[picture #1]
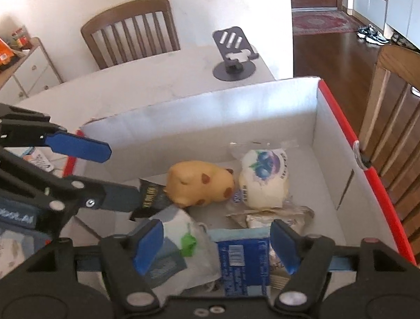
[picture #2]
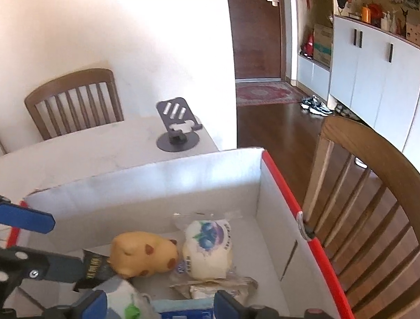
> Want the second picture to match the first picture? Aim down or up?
down
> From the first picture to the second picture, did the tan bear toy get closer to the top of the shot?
no
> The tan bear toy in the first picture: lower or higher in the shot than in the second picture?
higher
